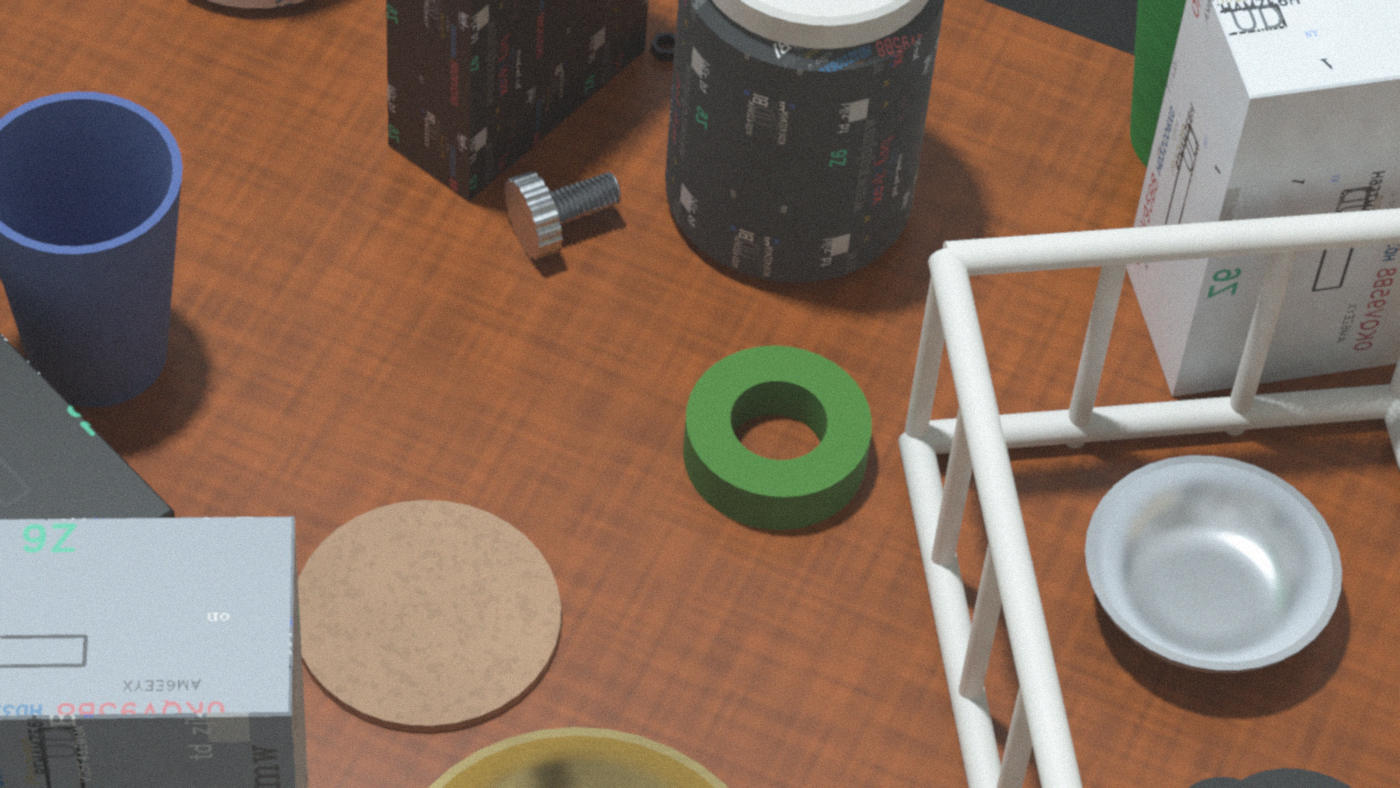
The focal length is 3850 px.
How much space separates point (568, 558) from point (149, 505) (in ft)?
0.497

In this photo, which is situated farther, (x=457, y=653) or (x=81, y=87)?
(x=81, y=87)

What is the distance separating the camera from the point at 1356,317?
50.51 inches

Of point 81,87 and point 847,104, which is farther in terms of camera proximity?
point 81,87

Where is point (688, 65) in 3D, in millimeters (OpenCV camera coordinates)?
(-4, -107, 1259)

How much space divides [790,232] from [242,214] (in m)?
0.191

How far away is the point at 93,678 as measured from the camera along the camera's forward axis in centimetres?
99.9

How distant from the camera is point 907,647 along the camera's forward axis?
48.55 inches

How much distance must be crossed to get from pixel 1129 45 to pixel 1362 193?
3.803ft

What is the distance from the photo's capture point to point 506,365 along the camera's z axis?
4.234ft

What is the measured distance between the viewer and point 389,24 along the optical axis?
1.291m

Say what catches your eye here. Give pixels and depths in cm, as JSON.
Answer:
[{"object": "bowl", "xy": [1213, 564], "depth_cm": 125.4}, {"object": "nut", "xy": [660, 41], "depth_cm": 137.7}]

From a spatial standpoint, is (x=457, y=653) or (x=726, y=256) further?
(x=726, y=256)

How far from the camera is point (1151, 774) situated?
3.970 ft

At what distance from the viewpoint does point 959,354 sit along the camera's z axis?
1.168m

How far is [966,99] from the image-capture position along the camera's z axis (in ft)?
4.500

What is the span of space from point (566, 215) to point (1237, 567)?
0.841 ft

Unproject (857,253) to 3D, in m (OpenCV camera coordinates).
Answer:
(0.054, -0.048, 1.307)
